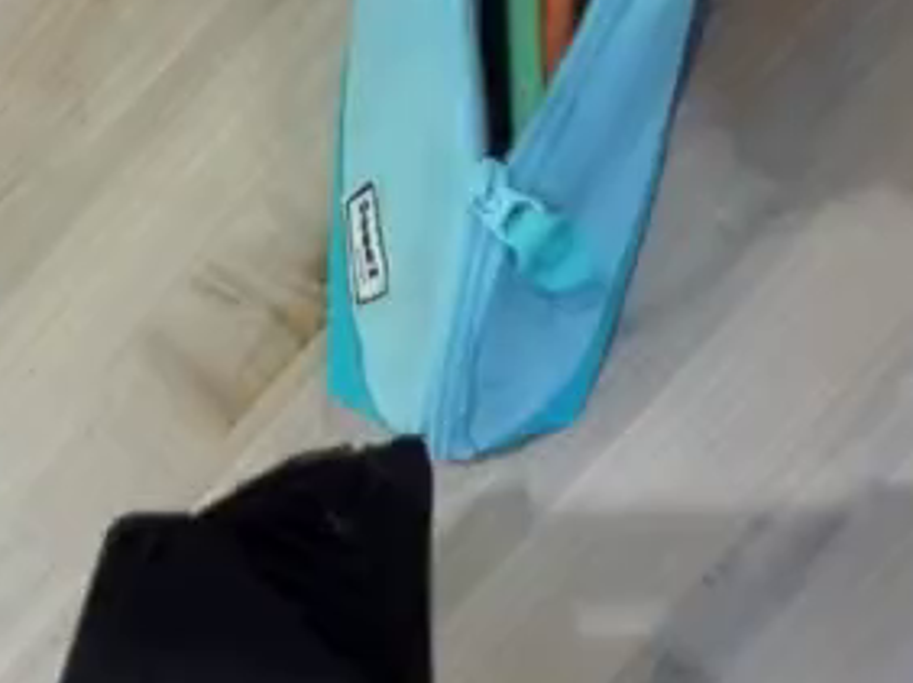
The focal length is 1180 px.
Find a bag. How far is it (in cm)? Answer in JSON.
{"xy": [484, 244], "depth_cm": 27.4}
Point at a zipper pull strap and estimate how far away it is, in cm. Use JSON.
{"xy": [548, 254], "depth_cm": 28.1}
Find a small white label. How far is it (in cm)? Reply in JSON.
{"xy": [360, 208], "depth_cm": 32.9}
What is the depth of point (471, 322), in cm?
28.4
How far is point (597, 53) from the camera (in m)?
0.282
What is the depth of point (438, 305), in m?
0.289
